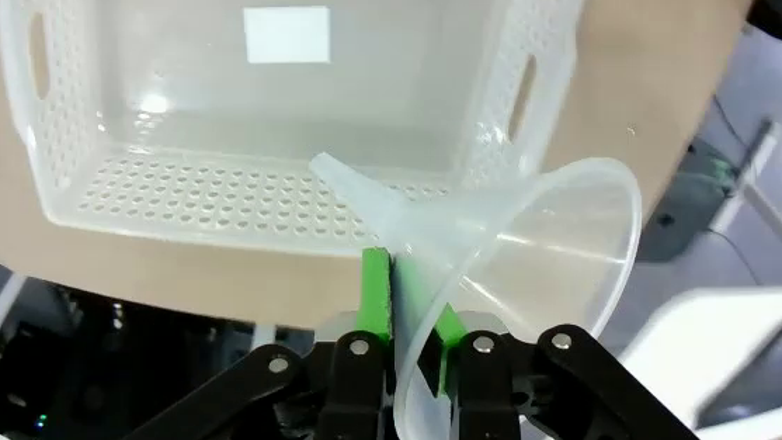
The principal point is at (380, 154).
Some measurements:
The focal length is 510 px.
quick one: x, y, z of the funnel from the camera in cm? axes x right, y down, z forward. (5.2, 3.4, 16.4)
Compute the position of the white label relative to the camera in cm. Axis convention: x right, y down, z forward. (-6.1, -7.3, 30.3)
